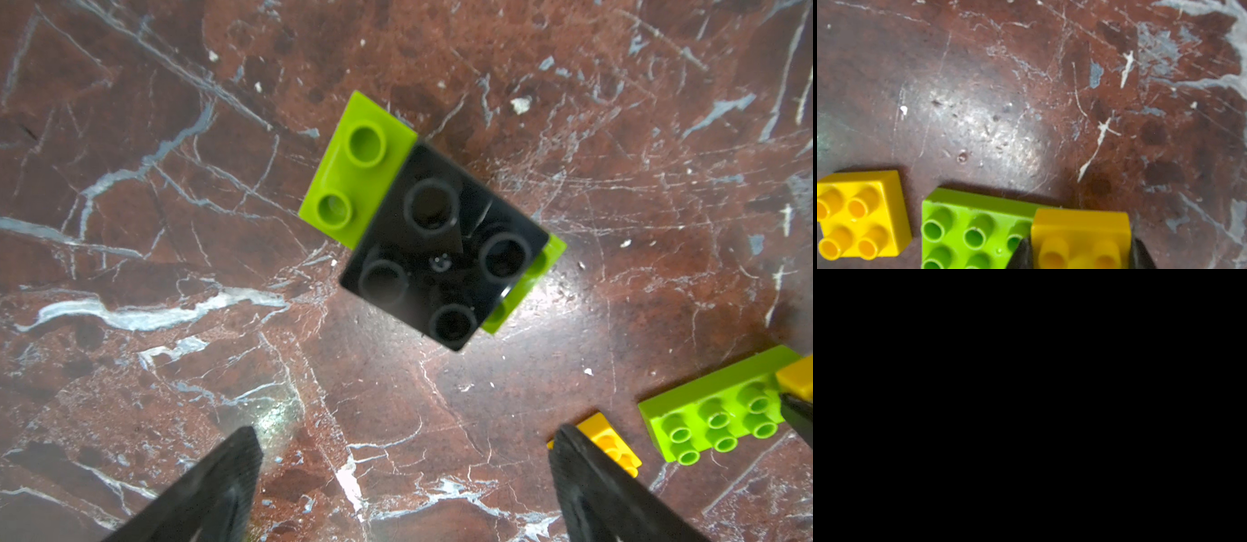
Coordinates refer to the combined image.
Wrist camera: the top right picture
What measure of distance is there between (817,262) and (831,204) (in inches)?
1.91

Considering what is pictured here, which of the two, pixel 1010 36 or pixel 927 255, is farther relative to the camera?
pixel 927 255

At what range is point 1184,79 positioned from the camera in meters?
0.089

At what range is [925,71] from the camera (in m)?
0.113

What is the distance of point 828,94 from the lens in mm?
127

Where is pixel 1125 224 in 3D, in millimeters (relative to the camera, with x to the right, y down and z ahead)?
(31, 27, 89)

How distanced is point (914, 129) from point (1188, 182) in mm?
111

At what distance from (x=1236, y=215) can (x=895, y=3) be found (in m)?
0.151

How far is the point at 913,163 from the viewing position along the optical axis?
0.128 metres

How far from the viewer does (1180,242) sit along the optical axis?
110mm

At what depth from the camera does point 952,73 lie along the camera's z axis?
110mm

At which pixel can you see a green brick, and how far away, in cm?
[963,241], 12.0 cm

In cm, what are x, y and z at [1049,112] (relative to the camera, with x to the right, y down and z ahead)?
(0.7, -0.8, 10.6)

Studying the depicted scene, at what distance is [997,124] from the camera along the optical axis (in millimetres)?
113

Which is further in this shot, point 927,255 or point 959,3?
point 927,255

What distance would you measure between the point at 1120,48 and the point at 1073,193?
5.7cm

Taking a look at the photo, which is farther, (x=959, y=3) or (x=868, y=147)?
(x=868, y=147)

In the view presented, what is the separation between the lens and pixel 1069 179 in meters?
0.113
